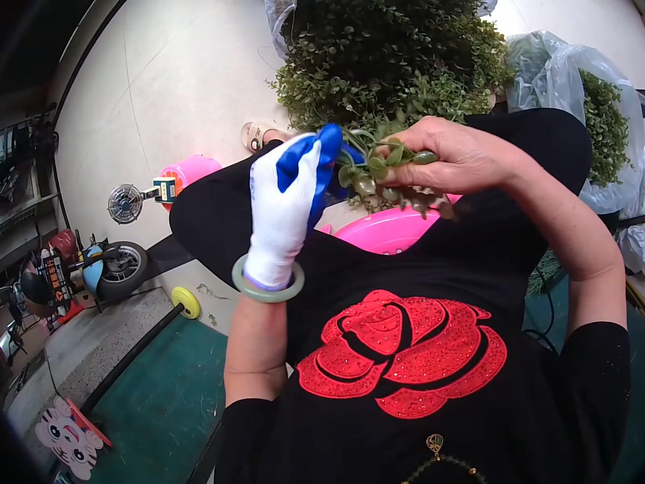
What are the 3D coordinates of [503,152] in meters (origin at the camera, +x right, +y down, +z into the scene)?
(0.140, -0.070, 0.145)

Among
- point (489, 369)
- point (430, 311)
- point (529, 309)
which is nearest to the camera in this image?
point (489, 369)

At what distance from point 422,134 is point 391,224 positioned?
29.2 centimetres

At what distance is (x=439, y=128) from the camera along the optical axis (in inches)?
6.16

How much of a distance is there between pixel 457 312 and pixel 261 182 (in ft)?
0.688

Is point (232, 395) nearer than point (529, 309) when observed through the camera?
Yes

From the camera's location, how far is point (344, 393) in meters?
0.175

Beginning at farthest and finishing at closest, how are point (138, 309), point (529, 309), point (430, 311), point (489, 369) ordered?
point (138, 309) → point (529, 309) → point (430, 311) → point (489, 369)

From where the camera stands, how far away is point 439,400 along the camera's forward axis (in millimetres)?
156

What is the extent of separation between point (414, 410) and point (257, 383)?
0.601ft

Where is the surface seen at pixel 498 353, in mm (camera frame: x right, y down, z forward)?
(141, 93, 148)

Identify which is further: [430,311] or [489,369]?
[430,311]

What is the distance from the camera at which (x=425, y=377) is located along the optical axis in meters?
0.172

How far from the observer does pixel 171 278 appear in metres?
1.152

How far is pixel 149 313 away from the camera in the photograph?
106.6 centimetres

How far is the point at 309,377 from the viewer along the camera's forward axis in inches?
7.89

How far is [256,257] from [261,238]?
2.3 cm

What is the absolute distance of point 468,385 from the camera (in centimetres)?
14.5

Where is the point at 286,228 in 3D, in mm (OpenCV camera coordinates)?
(-28, -10, 191)

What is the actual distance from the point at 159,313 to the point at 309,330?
1230mm

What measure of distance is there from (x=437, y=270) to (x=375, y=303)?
5.48 inches

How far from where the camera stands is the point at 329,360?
0.685 feet

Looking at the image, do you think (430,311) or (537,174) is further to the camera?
(430,311)
